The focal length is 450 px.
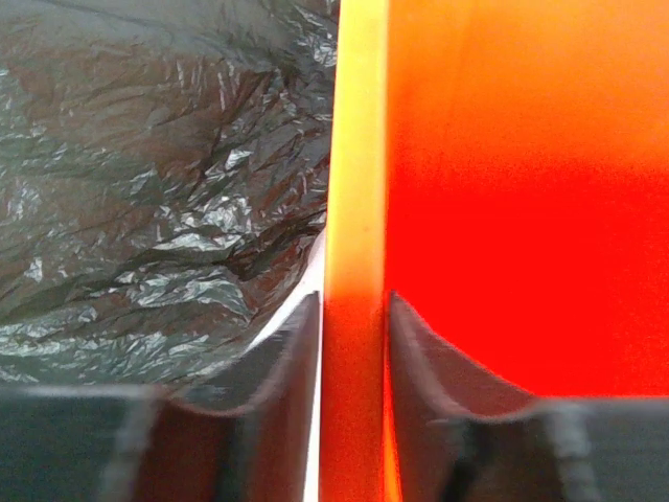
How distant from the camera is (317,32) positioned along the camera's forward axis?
51.9 centimetres

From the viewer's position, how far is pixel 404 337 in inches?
4.06

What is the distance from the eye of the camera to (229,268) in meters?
0.43

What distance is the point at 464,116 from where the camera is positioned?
23.9 centimetres

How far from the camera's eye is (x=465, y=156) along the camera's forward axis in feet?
0.85

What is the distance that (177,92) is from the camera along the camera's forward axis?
459 millimetres

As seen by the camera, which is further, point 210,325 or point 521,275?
point 210,325

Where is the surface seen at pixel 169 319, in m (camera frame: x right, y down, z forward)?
(-0.147, 0.061, 0.411)

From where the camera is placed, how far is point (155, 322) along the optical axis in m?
0.41

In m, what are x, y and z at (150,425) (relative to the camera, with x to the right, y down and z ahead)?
(-0.013, 0.013, 0.033)

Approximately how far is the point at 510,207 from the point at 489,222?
15 millimetres

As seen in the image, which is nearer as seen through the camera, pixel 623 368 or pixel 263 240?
pixel 623 368

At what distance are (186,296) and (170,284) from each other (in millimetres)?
18

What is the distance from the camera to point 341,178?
5.27 inches

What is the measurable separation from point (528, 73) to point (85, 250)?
0.38 m

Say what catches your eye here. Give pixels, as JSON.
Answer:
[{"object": "bag", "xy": [110, 178]}]

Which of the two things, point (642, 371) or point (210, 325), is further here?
point (210, 325)

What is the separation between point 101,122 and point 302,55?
0.22m
